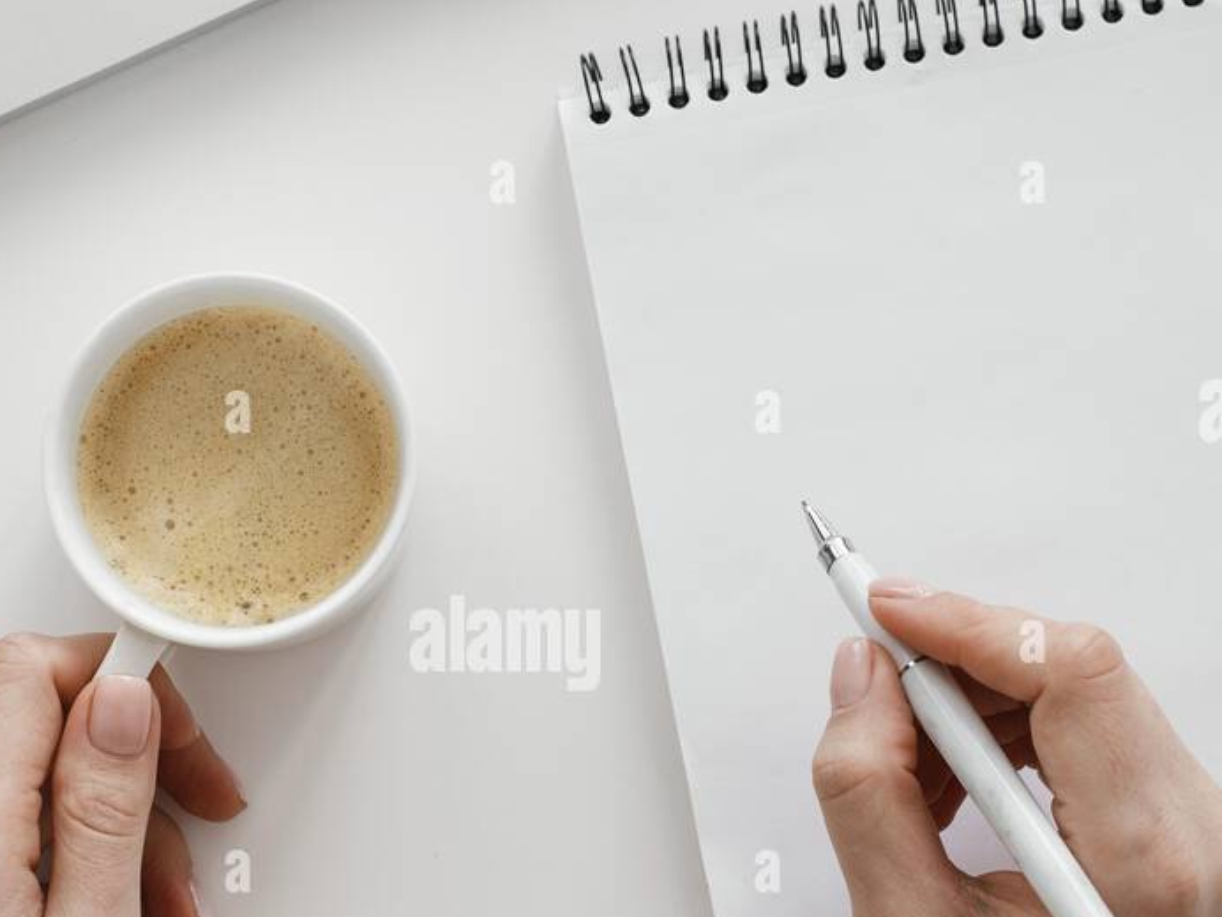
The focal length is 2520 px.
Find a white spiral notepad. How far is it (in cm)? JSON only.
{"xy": [973, 410], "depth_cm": 53.1}
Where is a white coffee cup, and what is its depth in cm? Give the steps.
Position in the image: (67, 437)
Opposite edges: (150, 672), (246, 276)
Size in pixels = sqrt((246 - 150)^2 + (672 - 276)^2) = 407 px
Physical size: about 8.0 cm
Distance = focal length * physical size / size in pixels = 2520 * 8.0 / 407 = 49.5 cm
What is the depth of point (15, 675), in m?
0.502
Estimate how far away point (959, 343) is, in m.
0.531
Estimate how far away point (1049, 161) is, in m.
0.530
